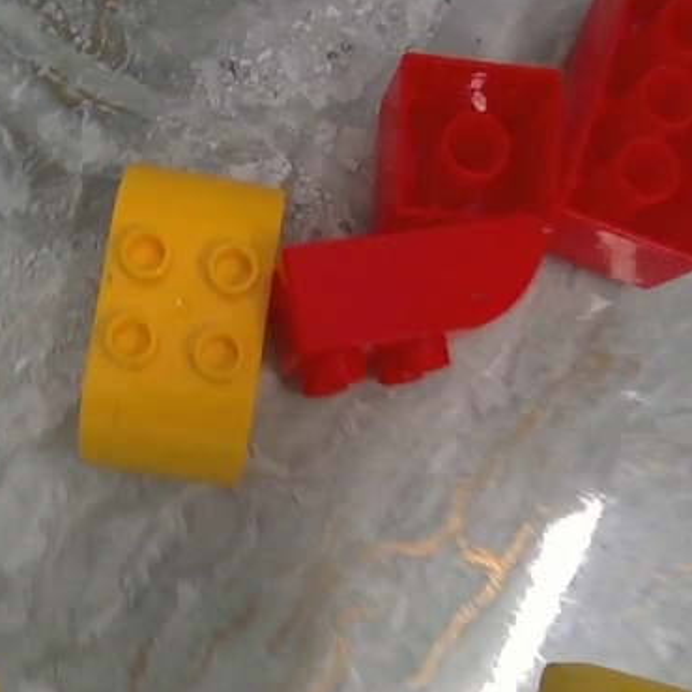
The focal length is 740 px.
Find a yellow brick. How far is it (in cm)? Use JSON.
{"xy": [195, 240], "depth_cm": 13.7}
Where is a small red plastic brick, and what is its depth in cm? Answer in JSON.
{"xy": [668, 58], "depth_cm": 14.5}
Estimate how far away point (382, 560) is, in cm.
15.5
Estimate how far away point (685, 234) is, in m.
0.142
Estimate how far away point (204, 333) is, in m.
0.133
